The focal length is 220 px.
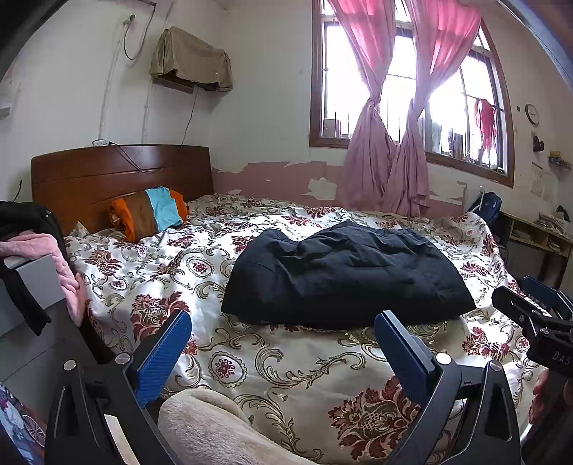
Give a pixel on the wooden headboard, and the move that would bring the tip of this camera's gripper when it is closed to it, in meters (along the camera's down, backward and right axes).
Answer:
[118, 172], offset (-0.456, -0.787, -0.897)

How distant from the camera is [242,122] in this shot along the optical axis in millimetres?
1586

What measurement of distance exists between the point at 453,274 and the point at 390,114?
4.609ft

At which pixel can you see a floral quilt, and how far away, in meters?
(272,361), 0.326 meters

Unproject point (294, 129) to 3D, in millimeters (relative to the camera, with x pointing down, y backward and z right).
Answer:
(-897, -1487, 98)

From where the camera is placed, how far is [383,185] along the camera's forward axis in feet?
4.450

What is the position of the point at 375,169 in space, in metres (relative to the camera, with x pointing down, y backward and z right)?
(-0.538, -1.342, 0.634)

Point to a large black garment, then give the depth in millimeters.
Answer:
(344, 275), 388 millimeters

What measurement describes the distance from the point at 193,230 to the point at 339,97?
1.395 meters

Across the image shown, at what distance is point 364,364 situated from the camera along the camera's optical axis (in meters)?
0.290

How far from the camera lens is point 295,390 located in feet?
0.945

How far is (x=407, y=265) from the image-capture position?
414mm

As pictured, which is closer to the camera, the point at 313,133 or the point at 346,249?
the point at 346,249

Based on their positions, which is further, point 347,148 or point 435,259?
point 347,148

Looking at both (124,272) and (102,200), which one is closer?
(124,272)

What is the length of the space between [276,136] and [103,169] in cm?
123.8

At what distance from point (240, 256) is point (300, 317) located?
0.180m

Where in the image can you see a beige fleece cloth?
(211, 426)

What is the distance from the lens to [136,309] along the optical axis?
37.4cm

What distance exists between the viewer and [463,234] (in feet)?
3.260

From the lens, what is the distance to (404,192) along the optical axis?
1303 millimetres
